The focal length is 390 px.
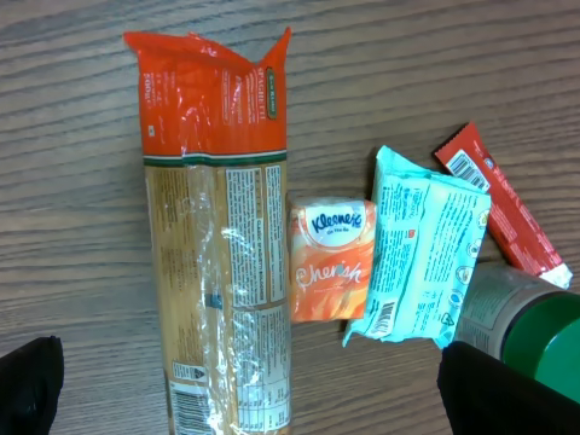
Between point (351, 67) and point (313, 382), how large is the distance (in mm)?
212

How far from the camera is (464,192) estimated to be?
238 mm

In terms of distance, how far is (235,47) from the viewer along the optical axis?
0.221m

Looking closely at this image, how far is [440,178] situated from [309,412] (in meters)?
0.185

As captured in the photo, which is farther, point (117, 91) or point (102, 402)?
point (102, 402)

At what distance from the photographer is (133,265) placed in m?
0.232

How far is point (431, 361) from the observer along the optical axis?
29.9 centimetres

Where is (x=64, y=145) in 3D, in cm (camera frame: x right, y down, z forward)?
(-12.7, -4.0, 20.9)

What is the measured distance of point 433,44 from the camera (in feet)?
0.815

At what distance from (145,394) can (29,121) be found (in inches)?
7.23

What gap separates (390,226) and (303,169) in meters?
0.063

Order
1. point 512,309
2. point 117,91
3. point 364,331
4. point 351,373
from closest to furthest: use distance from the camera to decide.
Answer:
point 117,91 < point 512,309 < point 364,331 < point 351,373

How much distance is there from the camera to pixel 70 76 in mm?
202

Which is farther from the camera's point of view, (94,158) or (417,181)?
(417,181)

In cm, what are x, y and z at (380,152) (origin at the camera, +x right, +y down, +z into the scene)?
(5.3, -3.9, 24.0)

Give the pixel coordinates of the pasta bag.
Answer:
[215,301]

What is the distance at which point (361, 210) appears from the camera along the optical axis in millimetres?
233

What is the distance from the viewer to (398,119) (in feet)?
0.831
